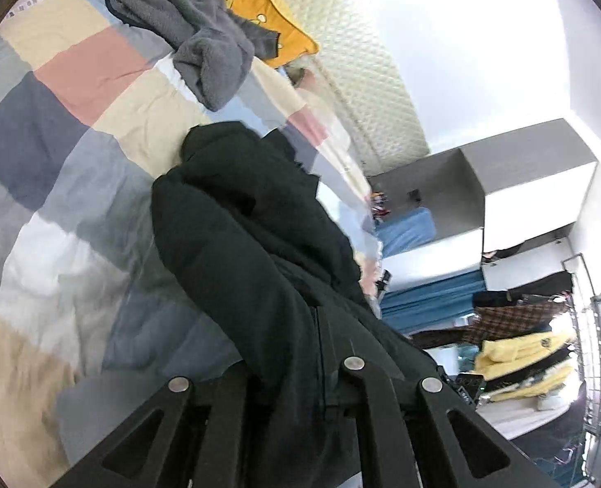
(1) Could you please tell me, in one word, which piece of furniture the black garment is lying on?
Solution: Bed
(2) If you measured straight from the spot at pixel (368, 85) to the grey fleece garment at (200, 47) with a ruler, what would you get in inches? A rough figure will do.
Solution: 40
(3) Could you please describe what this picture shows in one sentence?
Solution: A black garment lies on a bed with a colorful checked cover, with a gripper at the bottom edge and shelves and hanging clothes in the background.
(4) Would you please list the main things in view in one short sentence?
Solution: There is a bed with a patchwork-patterned cover, a black garment, a grey fleecy item, a yellow item, white shelving, hanging clothes and part of a gripper.
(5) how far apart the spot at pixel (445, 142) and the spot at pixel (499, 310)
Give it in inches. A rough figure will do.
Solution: 46
